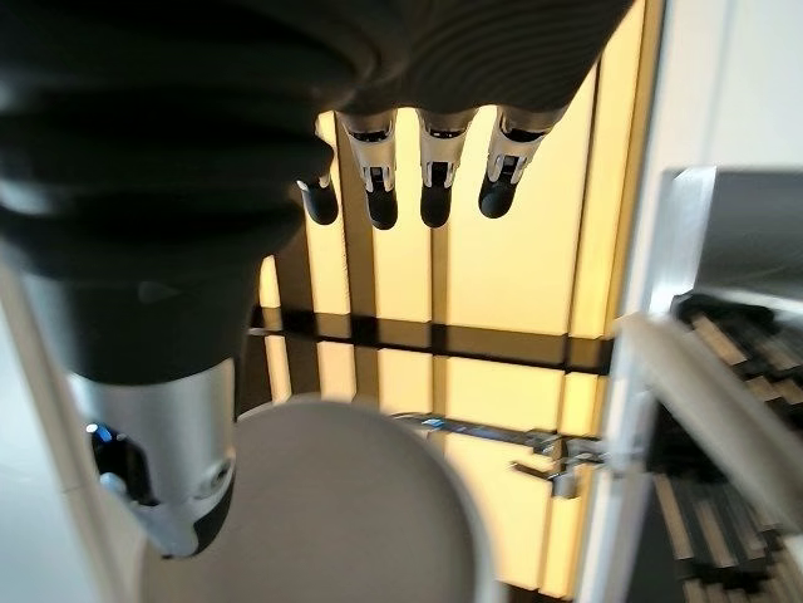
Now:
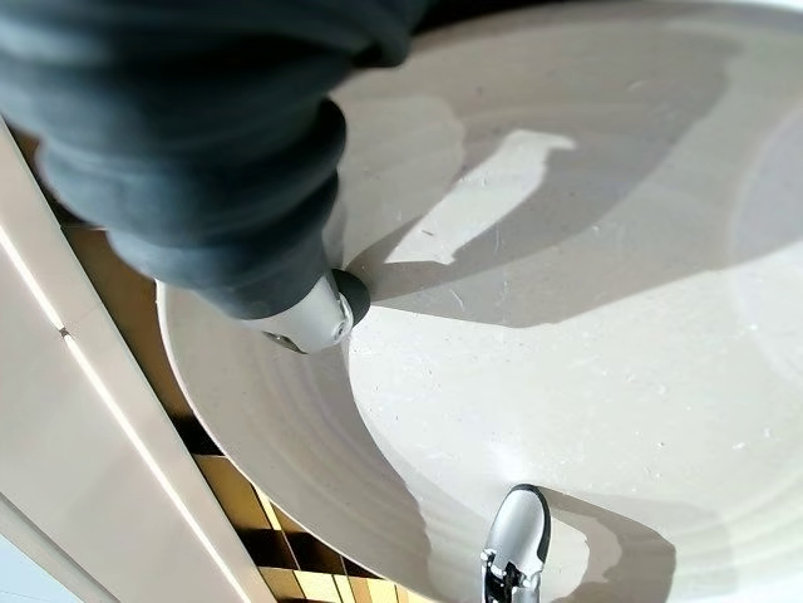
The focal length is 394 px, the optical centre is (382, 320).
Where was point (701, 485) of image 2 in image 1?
out of view
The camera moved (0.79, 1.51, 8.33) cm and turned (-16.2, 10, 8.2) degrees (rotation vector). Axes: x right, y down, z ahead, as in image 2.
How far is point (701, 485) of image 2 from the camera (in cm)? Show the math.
In image 1: out of view, so can't triangulate
Depth by eye ≈ 11.8 cm
